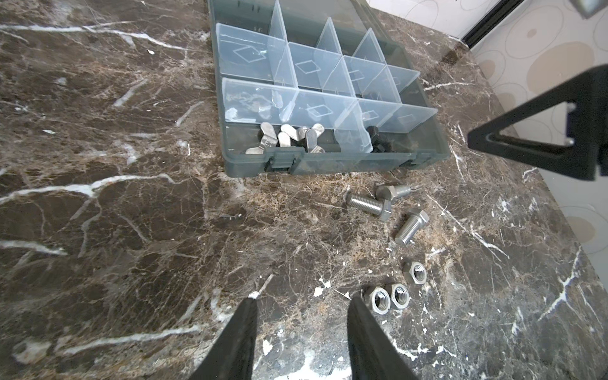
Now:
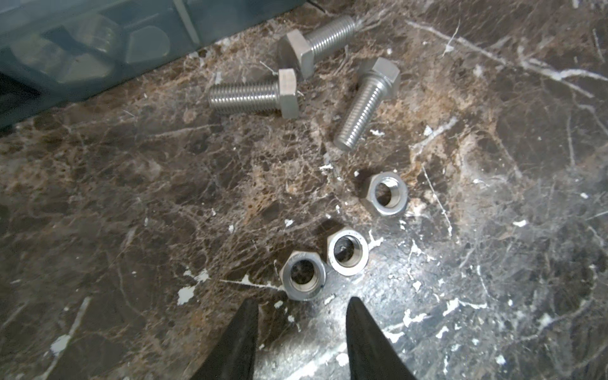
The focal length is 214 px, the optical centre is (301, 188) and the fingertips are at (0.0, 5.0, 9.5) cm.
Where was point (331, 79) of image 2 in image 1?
[394, 207]
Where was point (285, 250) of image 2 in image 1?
[366, 286]
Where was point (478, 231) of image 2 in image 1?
[453, 311]
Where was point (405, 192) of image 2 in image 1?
[425, 276]
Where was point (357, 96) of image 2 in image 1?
[408, 221]
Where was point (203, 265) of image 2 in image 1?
[329, 278]
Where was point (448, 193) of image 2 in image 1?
[440, 284]
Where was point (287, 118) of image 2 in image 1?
[376, 219]
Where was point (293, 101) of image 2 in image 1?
[388, 215]
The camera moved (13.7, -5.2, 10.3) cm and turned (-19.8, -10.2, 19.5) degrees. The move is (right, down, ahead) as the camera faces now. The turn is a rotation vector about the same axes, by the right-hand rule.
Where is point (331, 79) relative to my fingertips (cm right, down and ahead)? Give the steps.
Same point in image 1: (394, 207)
Lens distortion: small
Corrected for the turn = (394, 207) rotated by (19.8, 10.2, -19.5) degrees = (438, 85)
Disparity in x = 438 - 331 = 107 px
Pixels from centre = 438 - 301 = 137 px
Depth = (focal length * move right - pixels from centre * move ahead) / disparity = (214 * 13.7 - 137 * 10.3) / 107 = (2931.8 - 1411.1) / 107 = 1520.7 / 107 = 14.2 cm
Right of the camera ≈ 2.0 cm
Down from the camera ≈ -6.8 cm
From the fingertips = (right, down, depth) - fingertips = (2.0, -6.8, 14.2) - (0.0, 5.0, 9.5) = (2.0, -11.8, 4.7) cm
Would the fingertips close on that exact spot? no
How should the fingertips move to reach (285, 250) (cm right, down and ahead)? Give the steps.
Same point in image 1: (366, 286)
Lens distortion: small
Corrected for the turn = (366, 286) rotated by (19.8, 10.2, -19.5) degrees = (421, 178)
Disparity in x = 421 - 285 = 136 px
Pixels from centre = 421 - 301 = 120 px
Depth = (focal length * move right - pixels from centre * move ahead) / disparity = (214 * 13.7 - 120 * 10.3) / 136 = (2931.8 - 1236) / 136 = 1695.8 / 136 = 12.5 cm
Right of the camera ≈ -0.9 cm
Down from the camera ≈ 3.4 cm
From the fingertips = (right, down, depth) - fingertips = (-0.9, 3.4, 12.5) - (0.0, 5.0, 9.5) = (-0.9, -1.6, 3.0) cm
Would the fingertips close on that exact spot? no
